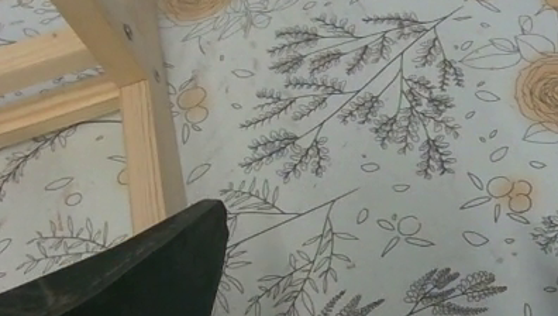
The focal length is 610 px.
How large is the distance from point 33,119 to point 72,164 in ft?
0.077

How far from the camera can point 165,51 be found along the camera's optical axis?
11.52 inches

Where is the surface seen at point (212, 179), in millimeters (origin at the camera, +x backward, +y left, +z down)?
(-249, 25, 8)

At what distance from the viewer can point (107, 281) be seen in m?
0.101

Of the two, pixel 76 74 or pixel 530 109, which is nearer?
pixel 530 109

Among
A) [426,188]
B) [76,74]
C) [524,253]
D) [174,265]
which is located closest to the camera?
[174,265]

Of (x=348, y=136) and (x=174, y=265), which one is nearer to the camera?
(x=174, y=265)

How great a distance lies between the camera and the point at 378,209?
22.4 centimetres

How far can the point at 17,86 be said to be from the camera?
250mm

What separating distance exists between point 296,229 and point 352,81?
0.070 metres

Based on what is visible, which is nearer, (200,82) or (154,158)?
(154,158)

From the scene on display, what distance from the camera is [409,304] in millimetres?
202

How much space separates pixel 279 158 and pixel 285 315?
6.3 centimetres

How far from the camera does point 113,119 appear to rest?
0.912 feet

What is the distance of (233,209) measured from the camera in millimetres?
240

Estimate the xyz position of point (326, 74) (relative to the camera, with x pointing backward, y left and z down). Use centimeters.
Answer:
(-26.3, -2.1, -3.6)

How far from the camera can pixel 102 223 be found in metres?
0.252

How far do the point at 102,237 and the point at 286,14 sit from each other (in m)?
0.125

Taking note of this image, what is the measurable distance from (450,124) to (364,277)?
70 mm

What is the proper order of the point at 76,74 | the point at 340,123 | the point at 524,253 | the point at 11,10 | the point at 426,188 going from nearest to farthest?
1. the point at 524,253
2. the point at 426,188
3. the point at 340,123
4. the point at 76,74
5. the point at 11,10

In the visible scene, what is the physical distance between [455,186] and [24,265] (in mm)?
164

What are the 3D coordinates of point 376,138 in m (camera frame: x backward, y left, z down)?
(-0.240, -0.039, -0.008)

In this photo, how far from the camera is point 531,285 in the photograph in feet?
0.637
